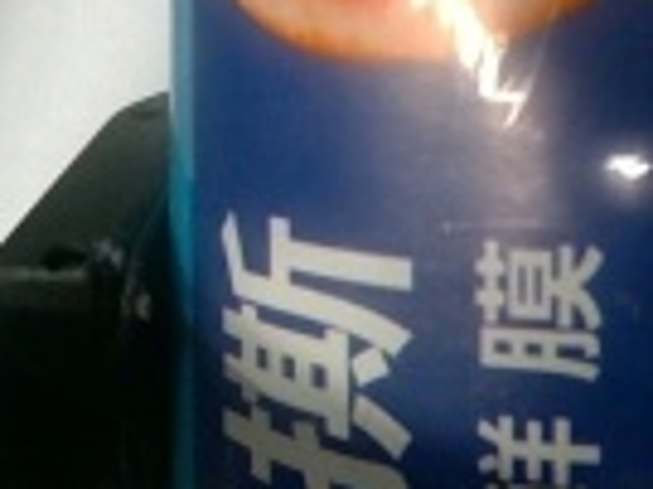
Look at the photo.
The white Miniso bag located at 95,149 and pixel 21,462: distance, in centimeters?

I can't find the white Miniso bag in this picture.

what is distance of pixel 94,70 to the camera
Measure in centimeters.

It's roughly 28.2 centimeters from the lens.

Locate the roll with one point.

602,113

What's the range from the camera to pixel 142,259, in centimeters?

7.6 centimeters from the camera.

